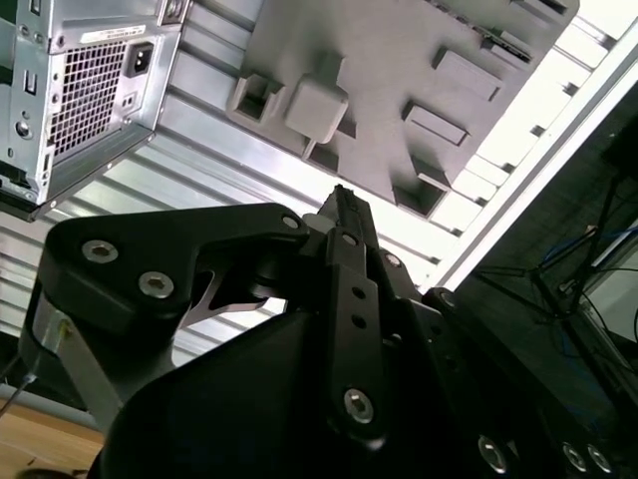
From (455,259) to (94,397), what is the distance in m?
0.40

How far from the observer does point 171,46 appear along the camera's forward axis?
325mm

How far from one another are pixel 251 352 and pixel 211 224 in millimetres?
38

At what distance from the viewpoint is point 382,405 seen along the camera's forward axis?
66 mm

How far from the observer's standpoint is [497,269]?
1362 mm

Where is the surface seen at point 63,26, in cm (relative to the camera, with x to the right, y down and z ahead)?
(-11.8, -9.7, 18.1)

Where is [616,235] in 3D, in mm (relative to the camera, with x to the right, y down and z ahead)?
(820, -5, 1070)

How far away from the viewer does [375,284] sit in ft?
0.33

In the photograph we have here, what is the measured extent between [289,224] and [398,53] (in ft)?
0.85

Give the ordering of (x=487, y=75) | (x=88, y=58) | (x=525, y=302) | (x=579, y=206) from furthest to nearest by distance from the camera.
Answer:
(x=579, y=206), (x=525, y=302), (x=487, y=75), (x=88, y=58)

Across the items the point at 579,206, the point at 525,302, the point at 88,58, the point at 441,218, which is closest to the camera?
the point at 88,58

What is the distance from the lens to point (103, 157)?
29.5 cm

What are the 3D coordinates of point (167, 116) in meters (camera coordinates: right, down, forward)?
(-0.139, -0.112, 0.365)

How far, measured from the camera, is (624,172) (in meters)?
1.15

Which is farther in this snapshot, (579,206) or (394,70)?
(579,206)

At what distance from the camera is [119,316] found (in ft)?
0.23

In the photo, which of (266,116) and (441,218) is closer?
(266,116)

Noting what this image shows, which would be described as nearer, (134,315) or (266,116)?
(134,315)

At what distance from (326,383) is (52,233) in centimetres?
5.8

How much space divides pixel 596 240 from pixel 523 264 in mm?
267

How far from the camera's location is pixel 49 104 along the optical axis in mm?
196

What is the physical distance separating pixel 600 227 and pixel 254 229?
1352 millimetres

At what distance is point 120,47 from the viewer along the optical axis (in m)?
0.27
